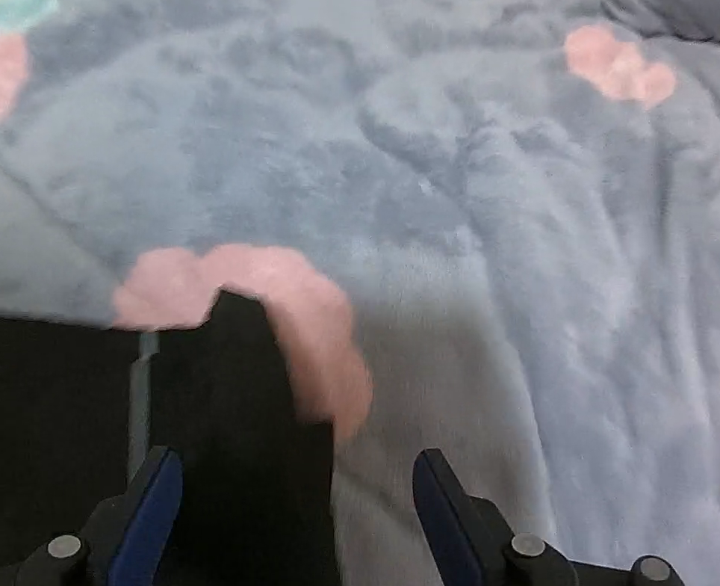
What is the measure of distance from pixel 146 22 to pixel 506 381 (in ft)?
1.42

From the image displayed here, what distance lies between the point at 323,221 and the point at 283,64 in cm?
15.6

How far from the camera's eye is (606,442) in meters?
0.21

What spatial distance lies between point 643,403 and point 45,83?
547 millimetres

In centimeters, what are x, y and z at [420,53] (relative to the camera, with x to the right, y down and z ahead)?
(5.4, -19.6, 33.8)

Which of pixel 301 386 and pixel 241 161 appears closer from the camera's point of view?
pixel 301 386

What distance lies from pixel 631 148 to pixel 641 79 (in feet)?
0.35

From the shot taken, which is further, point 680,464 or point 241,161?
point 241,161

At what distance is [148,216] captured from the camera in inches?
10.52

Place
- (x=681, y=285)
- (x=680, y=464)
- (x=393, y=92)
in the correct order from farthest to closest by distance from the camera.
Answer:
(x=393, y=92) → (x=681, y=285) → (x=680, y=464)

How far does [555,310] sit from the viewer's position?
242mm

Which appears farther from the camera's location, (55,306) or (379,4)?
(379,4)

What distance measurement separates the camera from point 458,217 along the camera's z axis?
26.8 centimetres

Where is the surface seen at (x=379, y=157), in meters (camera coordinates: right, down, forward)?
(0.014, -0.088, 0.288)

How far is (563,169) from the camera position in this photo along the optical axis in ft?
0.94

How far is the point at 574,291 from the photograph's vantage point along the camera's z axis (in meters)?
0.25

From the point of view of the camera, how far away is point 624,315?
24.1 centimetres

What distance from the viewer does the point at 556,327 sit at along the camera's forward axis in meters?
0.24

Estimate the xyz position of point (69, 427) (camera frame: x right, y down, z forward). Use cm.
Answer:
(-13.8, 6.3, 18.1)

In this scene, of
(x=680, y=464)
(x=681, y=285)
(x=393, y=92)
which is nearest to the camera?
(x=680, y=464)

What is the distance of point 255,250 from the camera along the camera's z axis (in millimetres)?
256

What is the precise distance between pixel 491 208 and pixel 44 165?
331mm

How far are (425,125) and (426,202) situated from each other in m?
0.07
